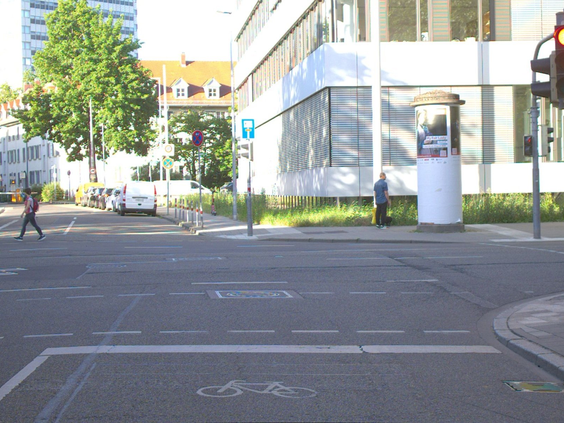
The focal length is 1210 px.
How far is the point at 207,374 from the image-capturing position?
9.99 meters

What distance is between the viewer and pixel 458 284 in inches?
725

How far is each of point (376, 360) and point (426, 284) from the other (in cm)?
769

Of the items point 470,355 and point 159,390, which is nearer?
point 159,390

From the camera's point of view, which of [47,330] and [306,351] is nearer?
[306,351]

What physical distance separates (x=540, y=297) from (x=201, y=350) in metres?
6.68

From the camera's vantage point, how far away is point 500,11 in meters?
47.6

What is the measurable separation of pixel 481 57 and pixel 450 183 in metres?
12.7

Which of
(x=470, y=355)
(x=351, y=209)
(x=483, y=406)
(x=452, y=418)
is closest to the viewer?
(x=452, y=418)

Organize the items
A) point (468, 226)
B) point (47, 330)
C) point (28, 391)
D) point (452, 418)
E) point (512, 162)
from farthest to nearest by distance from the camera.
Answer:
point (512, 162)
point (468, 226)
point (47, 330)
point (28, 391)
point (452, 418)

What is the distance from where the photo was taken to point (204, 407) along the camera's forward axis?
8546 millimetres

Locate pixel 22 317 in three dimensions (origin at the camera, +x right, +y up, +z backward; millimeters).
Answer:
(-3135, -1272, -14577)

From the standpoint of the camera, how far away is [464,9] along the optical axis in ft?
174

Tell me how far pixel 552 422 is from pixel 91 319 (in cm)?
706

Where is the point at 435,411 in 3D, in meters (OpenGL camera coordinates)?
(1.08, -1.40, -8.55)

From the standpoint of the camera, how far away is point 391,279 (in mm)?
19245

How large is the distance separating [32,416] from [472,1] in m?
47.0

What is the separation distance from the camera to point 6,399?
29.0ft

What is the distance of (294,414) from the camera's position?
8.34 meters

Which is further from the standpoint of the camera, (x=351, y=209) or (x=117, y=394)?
(x=351, y=209)

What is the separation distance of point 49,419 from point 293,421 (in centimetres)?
165

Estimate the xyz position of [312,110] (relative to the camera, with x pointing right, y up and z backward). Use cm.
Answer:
(138, 464, -5557)

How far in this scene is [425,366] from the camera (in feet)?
34.9
